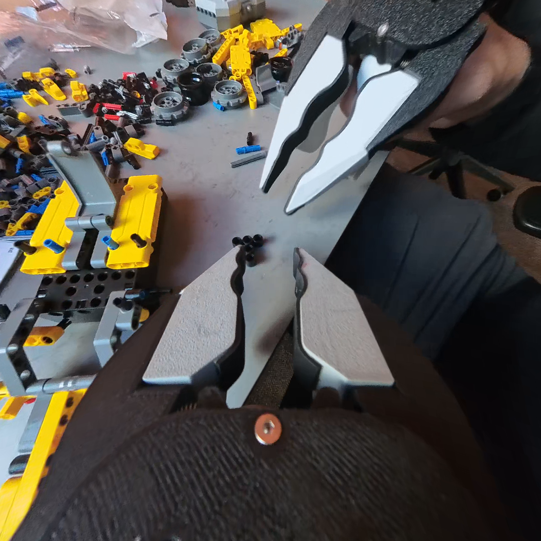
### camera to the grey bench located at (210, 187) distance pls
I'd estimate 20.5 cm.

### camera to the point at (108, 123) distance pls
I'd estimate 22.5 cm.

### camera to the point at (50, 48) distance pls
I'd estimate 29.5 cm.

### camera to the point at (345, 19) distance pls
I'd estimate 14.0 cm.

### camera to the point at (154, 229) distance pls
I'd estimate 14.7 cm.

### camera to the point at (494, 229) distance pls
I'd estimate 101.0 cm.

